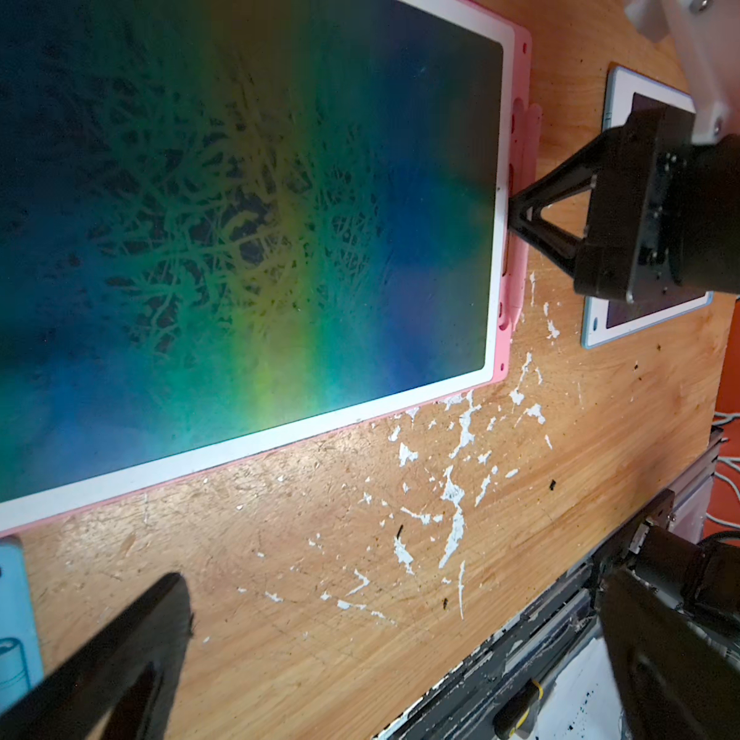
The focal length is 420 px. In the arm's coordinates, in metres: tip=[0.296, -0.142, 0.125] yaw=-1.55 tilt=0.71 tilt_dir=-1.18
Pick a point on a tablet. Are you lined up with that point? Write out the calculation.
Tablet: at (183, 225)
Spot straight below the gripper: (239, 441)
Gap right in the picture: about -0.013 m
Gap up in the picture: about 0.080 m
Picture right, in the arm's axes = (cos(yaw), sin(yaw)) = (cos(-1.55), sin(-1.55)) = (0.021, -1.000)
Picture up, in the arm's axes = (-sin(yaw), cos(yaw)) = (1.000, 0.021)
Move = gap right * picture right + gap up * picture up = -0.013 * (0.021, -1.000) + 0.080 * (1.000, 0.021) = (0.080, 0.015) m
Target = tip + move = (0.296, -0.142) + (0.080, 0.015) = (0.376, -0.127) m
Length of the move = sqrt(0.080^2 + 0.015^2) = 0.081 m
Lined up (within 0.02 m)? 0.081 >= 0.02, so no
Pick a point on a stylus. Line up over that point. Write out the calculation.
Stylus: at (528, 146)
Spot straight below the gripper: (239, 441)
Gap right in the picture: about 0.180 m
Gap up in the picture: about 0.129 m
Picture right, in the arm's axes = (cos(yaw), sin(yaw)) = (cos(-1.55), sin(-1.55)) = (0.021, -1.000)
Picture up, in the arm's axes = (-sin(yaw), cos(yaw)) = (1.000, 0.021)
Move = gap right * picture right + gap up * picture up = 0.180 * (0.021, -1.000) + 0.129 * (1.000, 0.021) = (0.133, -0.177) m
Target = tip + move = (0.296, -0.142) + (0.133, -0.177) = (0.429, -0.319) m
Length of the move = sqrt(0.133^2 + (-0.177)^2) = 0.221 m
Lined up to begin with (within 0.02 m)? 0.221 >= 0.02, so no
